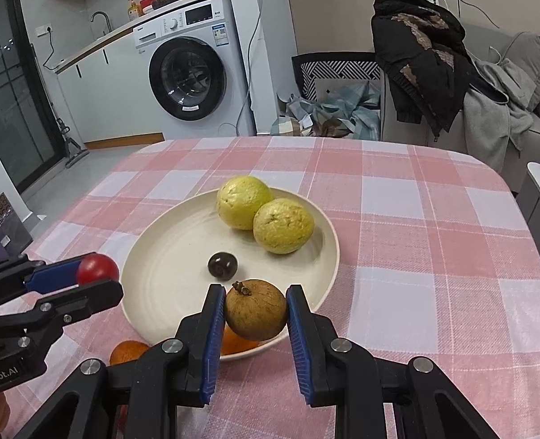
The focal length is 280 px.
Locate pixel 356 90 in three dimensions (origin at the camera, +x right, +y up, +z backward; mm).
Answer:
(559, 816, -1543)

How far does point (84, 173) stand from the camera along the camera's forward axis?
1.757 m

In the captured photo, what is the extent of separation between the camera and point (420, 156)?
35.9 centimetres

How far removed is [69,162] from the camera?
1965 millimetres

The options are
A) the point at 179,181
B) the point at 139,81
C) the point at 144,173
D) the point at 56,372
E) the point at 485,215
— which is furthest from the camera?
the point at 139,81

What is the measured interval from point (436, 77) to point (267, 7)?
881 mm

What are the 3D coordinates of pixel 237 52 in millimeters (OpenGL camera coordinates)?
(-149, 817, -1155)

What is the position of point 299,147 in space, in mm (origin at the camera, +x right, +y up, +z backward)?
(48, 115, -423)

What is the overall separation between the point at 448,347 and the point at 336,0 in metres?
1.832

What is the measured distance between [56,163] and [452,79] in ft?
9.367

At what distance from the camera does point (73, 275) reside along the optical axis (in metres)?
0.146

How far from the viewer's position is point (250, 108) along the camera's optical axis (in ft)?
4.446

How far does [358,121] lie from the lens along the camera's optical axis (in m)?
1.417

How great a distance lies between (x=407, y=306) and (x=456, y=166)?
10.27 inches

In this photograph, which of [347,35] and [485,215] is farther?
[347,35]

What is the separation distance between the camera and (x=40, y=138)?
170.8 cm

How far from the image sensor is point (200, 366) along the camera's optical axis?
0.070 meters

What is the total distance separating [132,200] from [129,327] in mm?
224

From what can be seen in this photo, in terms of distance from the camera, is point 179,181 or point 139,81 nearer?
point 179,181

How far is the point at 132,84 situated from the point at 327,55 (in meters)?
1.301

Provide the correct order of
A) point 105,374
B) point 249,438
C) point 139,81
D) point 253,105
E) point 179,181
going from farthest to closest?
point 139,81
point 253,105
point 179,181
point 249,438
point 105,374

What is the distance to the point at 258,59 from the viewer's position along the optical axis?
1.162 m
